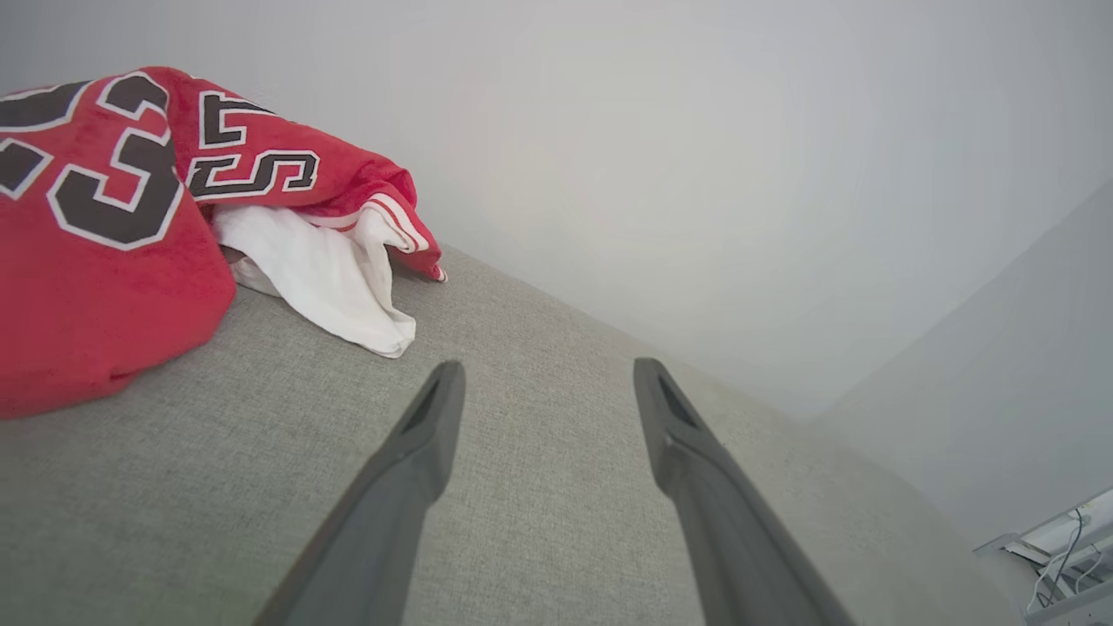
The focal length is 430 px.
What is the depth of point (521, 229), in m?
0.582
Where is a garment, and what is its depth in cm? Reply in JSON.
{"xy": [136, 146], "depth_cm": 18.6}
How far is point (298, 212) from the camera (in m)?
0.271
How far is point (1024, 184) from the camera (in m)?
0.545
